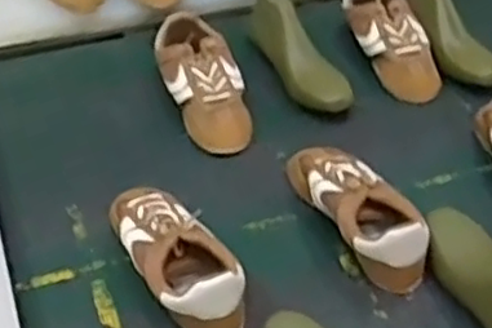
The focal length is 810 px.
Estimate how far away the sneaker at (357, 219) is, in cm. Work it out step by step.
Edge pixels: (304, 148), (420, 284)
Actual size across the view ~ 19.6 cm
Apparent size = sqrt((420 - 304)**2 + (284 - 148)**2) = 179 px
Depth = focal length * actual size / apparent size = 810 * 19.6 / 179 = 88.7 cm
